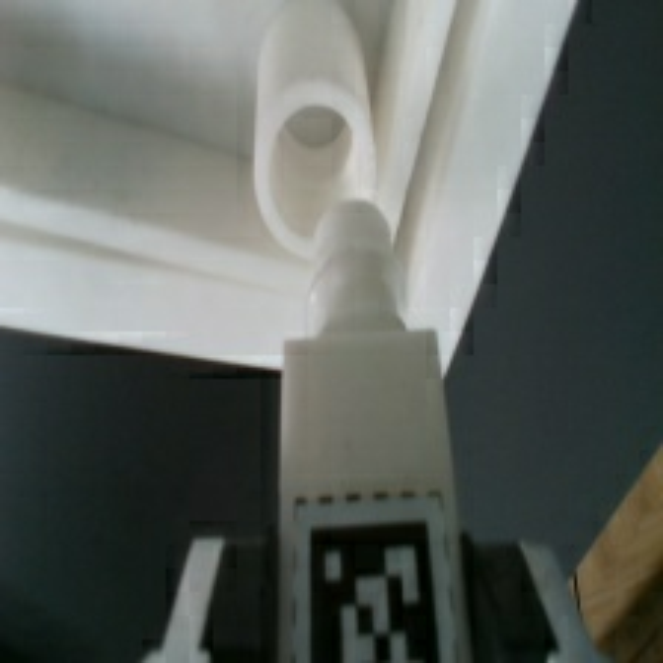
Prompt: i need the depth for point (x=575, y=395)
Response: 21.8 centimeters

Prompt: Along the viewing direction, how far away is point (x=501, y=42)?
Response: 11.2 centimeters

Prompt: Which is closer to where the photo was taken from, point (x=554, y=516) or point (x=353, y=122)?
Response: Point (x=353, y=122)

